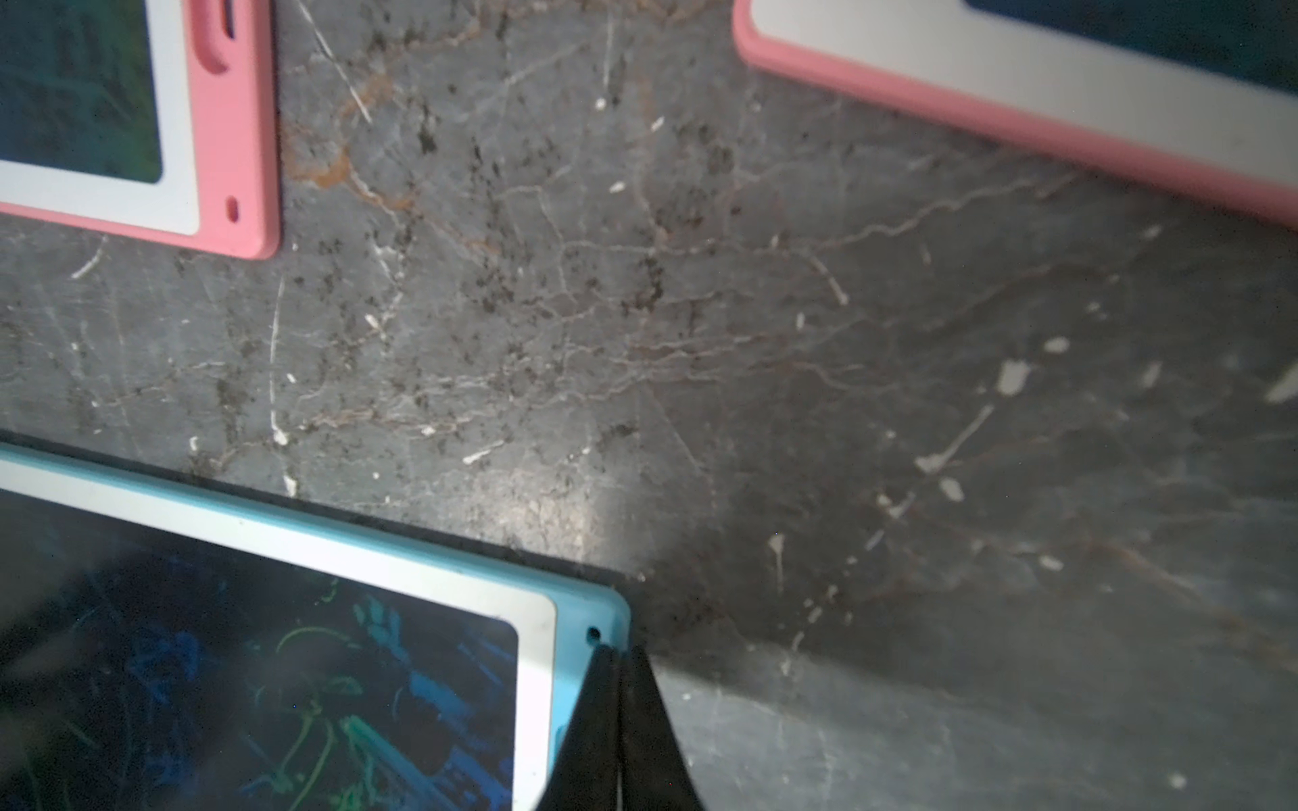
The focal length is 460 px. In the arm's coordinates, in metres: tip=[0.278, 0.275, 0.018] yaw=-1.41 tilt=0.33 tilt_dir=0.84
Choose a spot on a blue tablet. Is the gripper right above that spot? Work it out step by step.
Blue tablet: at (539, 674)
Where the gripper would land: (640, 641)
Gap right in the picture: about -0.024 m
Gap up in the picture: about -0.009 m
Picture right, in the arm's axes = (cos(yaw), sin(yaw)) = (cos(-1.41), sin(-1.41)) = (0.160, -0.987)
Picture up, in the arm's axes = (-sin(yaw), cos(yaw)) = (0.987, 0.160)
Move = gap right * picture right + gap up * picture up = -0.024 * (0.160, -0.987) + (-0.009) * (0.987, 0.160) = (-0.013, 0.022) m
New position = tip + move = (0.278, 0.275) + (-0.013, 0.022) = (0.265, 0.297) m
Distance to move = sqrt((-0.013)^2 + 0.022^2) = 0.026 m
Lined up (within 0.02 m)? 0.026 >= 0.02, so no
